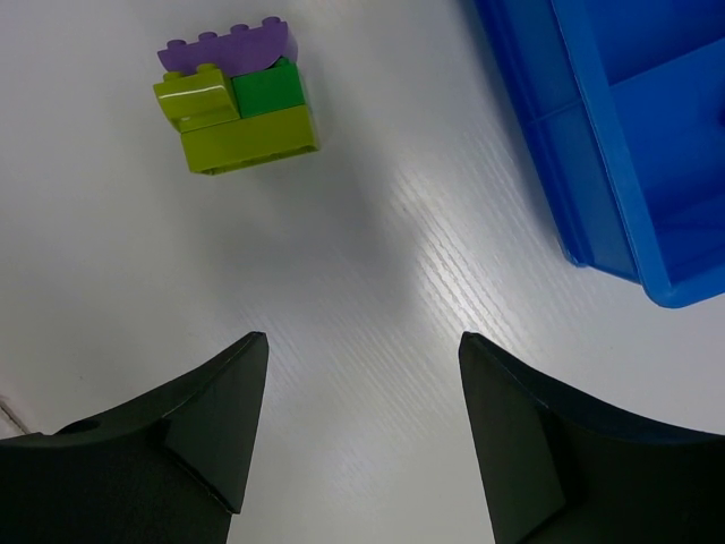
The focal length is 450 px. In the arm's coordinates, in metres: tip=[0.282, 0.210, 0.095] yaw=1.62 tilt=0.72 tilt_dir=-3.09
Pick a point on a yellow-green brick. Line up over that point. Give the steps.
Yellow-green brick: pixel (222, 147)
Spot straight below the gripper: (365, 289)
Offset right in the picture ≈ -0.067 m
Offset up in the picture ≈ 0.075 m
Picture right, in the arm's axes = (cos(yaw), sin(yaw)) = (cos(1.62), sin(1.62)) = (-0.049, 0.999)
Picture up, in the arm's axes = (-sin(yaw), cos(yaw)) = (-0.999, -0.049)
Move = offset right · picture right + offset up · picture up = -0.067 · (-0.049, 0.999) + 0.075 · (-0.999, -0.049) = (-0.072, -0.071) m
Target = tip + move = (0.282, 0.210) + (-0.072, -0.071) = (0.210, 0.139) m
Length of the move = √((-0.072)² + (-0.071)²) = 0.101 m
Already lined up (within 0.02 m)? 0.101 ≥ 0.02, so no
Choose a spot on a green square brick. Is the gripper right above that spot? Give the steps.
Green square brick: pixel (267, 91)
Spot straight below the gripper: (365, 289)
Offset right in the picture ≈ -0.045 m
Offset up in the picture ≈ 0.101 m
Picture right, in the arm's axes = (cos(yaw), sin(yaw)) = (cos(1.62), sin(1.62)) = (-0.049, 0.999)
Picture up, in the arm's axes = (-sin(yaw), cos(yaw)) = (-0.999, -0.049)
Move = offset right · picture right + offset up · picture up = -0.045 · (-0.049, 0.999) + 0.101 · (-0.999, -0.049) = (-0.099, -0.050) m
Target = tip + move = (0.282, 0.210) + (-0.099, -0.050) = (0.183, 0.160) m
Length of the move = √((-0.099)² + (-0.050)²) = 0.111 m
Lined up (within 0.02 m)? 0.111 ≥ 0.02, so no
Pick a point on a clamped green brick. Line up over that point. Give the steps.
Clamped green brick: pixel (197, 101)
Spot straight below the gripper: (365, 289)
Offset right in the picture ≈ -0.074 m
Offset up in the picture ≈ 0.095 m
Picture right, in the arm's axes = (cos(yaw), sin(yaw)) = (cos(1.62), sin(1.62)) = (-0.049, 0.999)
Picture up, in the arm's axes = (-sin(yaw), cos(yaw)) = (-0.999, -0.049)
Move = offset right · picture right + offset up · picture up = -0.074 · (-0.049, 0.999) + 0.095 · (-0.999, -0.049) = (-0.091, -0.079) m
Target = tip + move = (0.282, 0.210) + (-0.091, -0.079) = (0.191, 0.131) m
Length of the move = √((-0.091)² + (-0.079)²) = 0.121 m
Already lined up (within 0.02 m)? 0.121 ≥ 0.02, so no
